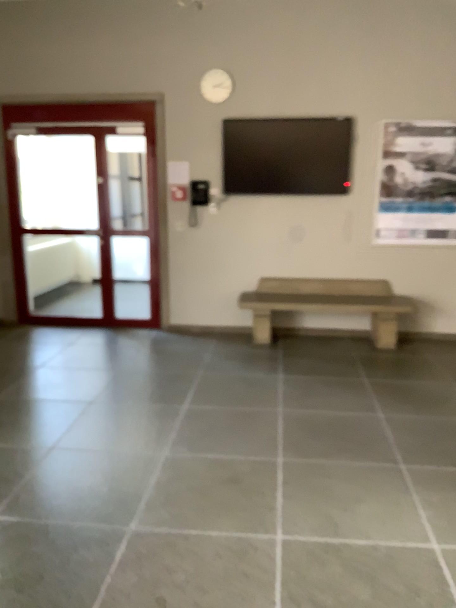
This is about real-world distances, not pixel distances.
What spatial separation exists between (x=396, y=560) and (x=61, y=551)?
1.44 m

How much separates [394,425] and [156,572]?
6.22ft

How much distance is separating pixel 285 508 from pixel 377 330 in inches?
109

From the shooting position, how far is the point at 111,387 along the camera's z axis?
4000 mm

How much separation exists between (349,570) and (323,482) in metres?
0.63

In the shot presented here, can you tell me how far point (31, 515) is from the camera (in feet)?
8.04

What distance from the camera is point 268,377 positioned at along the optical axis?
422 centimetres

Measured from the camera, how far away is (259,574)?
207 cm

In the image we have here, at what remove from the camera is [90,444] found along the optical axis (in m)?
3.11

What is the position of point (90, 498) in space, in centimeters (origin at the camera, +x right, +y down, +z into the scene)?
(-69, 101, 258)

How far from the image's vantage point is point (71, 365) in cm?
446

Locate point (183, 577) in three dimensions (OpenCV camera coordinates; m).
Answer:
(-0.18, 1.13, 2.06)

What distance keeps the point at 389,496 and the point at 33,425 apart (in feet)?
7.32

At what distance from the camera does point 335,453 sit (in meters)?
3.01

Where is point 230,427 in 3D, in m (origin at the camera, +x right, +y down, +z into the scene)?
(0.02, 0.85, 3.33)

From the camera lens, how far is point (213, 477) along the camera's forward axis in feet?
9.07

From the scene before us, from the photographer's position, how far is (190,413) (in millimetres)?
3539
